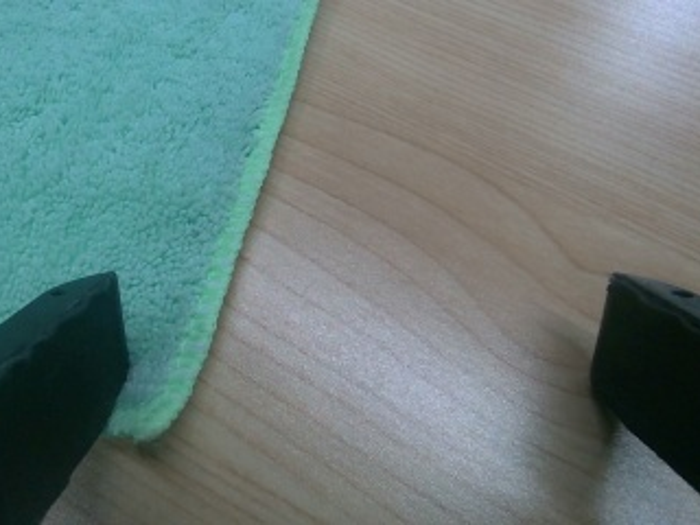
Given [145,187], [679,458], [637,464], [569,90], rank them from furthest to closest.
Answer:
[569,90] > [145,187] > [637,464] > [679,458]

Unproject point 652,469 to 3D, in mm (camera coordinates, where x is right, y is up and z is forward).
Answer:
(57, -39, 94)

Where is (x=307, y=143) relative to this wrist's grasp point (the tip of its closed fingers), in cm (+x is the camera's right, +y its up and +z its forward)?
(-1.2, 3.7, 1.1)

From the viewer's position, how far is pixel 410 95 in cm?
13.3

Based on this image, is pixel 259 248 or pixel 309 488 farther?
pixel 259 248

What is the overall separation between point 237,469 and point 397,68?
11.2 cm

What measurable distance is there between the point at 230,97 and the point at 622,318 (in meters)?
0.106

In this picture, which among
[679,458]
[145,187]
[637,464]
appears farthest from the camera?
[145,187]

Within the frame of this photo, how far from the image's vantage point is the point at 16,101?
0.124 metres

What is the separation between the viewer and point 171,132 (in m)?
0.122

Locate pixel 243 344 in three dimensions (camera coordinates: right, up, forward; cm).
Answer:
(-2.2, -1.7, 9.9)

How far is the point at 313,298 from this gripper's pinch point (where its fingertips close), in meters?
0.012

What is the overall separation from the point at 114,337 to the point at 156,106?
0.245 ft

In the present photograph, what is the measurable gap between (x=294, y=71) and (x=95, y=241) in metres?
0.071

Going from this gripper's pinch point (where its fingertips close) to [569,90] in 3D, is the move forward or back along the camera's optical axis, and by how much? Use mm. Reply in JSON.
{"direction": "forward", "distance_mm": 23}

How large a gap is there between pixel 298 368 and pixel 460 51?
10.4 cm

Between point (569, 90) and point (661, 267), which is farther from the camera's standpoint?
point (569, 90)

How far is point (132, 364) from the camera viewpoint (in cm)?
9.5

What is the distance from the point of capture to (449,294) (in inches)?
4.21

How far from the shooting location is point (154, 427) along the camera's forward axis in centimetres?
9.0

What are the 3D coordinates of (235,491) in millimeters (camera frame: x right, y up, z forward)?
(-21, -42, 87)

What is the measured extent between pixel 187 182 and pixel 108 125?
30 millimetres

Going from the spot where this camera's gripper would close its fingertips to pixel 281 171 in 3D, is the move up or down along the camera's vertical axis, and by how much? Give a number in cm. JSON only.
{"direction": "up", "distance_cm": 2.9}

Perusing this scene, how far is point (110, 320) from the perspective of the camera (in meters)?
0.076

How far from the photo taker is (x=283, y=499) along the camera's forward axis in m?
0.087

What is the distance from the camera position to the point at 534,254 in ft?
0.369

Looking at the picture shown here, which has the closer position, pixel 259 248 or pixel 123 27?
pixel 259 248
